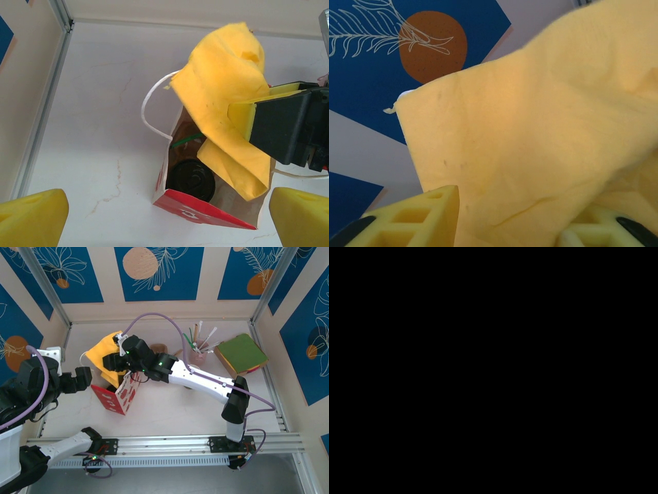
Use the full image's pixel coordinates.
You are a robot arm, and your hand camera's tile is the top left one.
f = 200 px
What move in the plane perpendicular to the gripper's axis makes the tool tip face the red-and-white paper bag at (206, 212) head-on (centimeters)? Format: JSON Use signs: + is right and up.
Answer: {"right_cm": 4.6, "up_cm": -12.3}
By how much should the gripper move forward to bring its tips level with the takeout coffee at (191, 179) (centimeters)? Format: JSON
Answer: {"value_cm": 21.1}
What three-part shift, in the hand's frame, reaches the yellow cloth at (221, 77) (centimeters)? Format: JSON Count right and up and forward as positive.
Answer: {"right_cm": 5.5, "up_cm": 2.5, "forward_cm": 13.5}
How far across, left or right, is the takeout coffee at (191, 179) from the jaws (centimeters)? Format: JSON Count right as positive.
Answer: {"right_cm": 4.4}
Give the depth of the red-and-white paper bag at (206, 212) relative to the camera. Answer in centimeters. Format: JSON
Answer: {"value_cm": 23.5}
